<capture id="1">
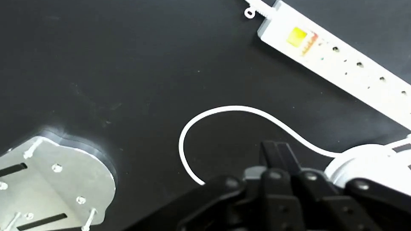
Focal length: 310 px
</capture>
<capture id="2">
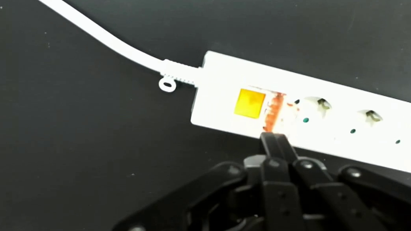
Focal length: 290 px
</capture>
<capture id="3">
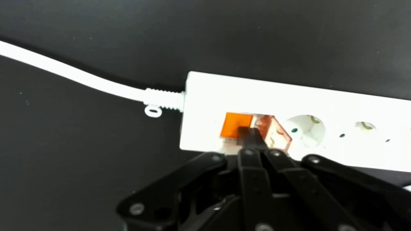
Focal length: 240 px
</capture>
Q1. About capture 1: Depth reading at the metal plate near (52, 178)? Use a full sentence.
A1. The distance between the camera and the metal plate near (52, 178) comes out to 20.0 inches.

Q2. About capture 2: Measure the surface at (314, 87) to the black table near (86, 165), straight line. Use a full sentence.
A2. The actual distance between the surface at (314, 87) and the black table near (86, 165) is close to 8.6 inches.

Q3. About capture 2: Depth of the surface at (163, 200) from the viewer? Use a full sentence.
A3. The camera sees the surface at (163, 200) at a depth of 4.0 inches.

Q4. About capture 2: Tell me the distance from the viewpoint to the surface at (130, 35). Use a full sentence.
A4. The camera sees the surface at (130, 35) at a depth of 9.2 inches.

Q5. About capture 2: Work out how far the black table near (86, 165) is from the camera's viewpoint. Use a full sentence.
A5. Along the camera's viewing axis, the black table near (86, 165) is 11.1 inches out.

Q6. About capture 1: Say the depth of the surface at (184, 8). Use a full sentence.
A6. The camera sees the surface at (184, 8) at a depth of 16.1 inches.

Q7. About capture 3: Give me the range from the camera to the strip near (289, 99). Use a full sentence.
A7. From the lens, the strip near (289, 99) is about 6.9 inches away.

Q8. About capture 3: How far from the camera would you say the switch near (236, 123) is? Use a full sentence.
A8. The distance between the camera and the switch near (236, 123) comes out to 7.0 inches.

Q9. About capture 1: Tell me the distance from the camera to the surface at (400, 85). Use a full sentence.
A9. Measured from the camera, the surface at (400, 85) is 16.8 inches away.

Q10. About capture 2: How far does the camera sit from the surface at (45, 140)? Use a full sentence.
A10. Judging by eye, the surface at (45, 140) is 10.7 inches from the camera.

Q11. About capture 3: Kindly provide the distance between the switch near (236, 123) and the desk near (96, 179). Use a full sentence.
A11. From the switch near (236, 123) to the desk near (96, 179) it is 6.6 inches.

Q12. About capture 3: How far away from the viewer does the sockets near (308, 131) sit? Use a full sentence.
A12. In camera coordinates, the sockets near (308, 131) have a depth of 7.7 inches.

